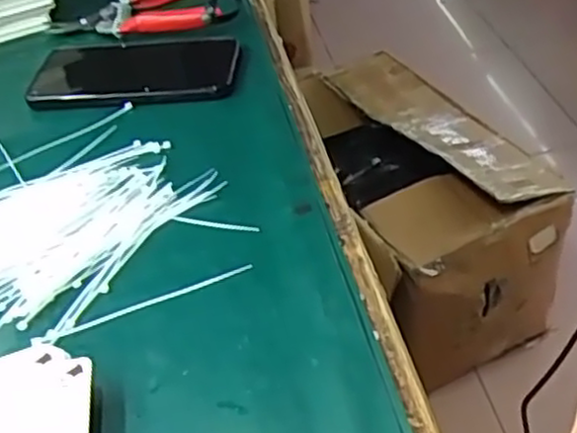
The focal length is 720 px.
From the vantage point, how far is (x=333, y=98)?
4.498 feet

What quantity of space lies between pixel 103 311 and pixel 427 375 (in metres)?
0.904

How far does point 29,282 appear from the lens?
406 millimetres

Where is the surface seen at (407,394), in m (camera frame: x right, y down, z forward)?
(0.055, 0.082, 0.328)

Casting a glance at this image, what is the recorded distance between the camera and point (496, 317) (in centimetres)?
110.8

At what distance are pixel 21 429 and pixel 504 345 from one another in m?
1.008

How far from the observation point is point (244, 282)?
39.1cm

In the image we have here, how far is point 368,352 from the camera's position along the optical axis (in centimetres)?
34.6

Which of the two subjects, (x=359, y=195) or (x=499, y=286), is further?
(x=359, y=195)

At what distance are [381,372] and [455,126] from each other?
98.0 cm

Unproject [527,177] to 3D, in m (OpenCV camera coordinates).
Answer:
(0.368, -0.060, 1.096)

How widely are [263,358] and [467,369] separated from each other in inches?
36.80

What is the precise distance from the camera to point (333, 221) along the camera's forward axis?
1.379 ft

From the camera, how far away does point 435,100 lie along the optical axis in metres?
1.335

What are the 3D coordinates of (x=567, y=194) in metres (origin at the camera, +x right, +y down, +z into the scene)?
(0.425, -0.034, 1.080)

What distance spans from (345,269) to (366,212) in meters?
0.720

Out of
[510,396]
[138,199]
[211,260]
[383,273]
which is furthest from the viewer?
[510,396]

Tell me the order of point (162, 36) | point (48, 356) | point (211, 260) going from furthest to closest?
point (162, 36) > point (211, 260) > point (48, 356)

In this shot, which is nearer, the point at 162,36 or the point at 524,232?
the point at 162,36

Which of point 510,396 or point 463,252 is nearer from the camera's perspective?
point 463,252

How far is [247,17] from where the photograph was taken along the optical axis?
598 mm

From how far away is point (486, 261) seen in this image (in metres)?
1.051

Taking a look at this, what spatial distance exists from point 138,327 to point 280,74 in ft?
0.818
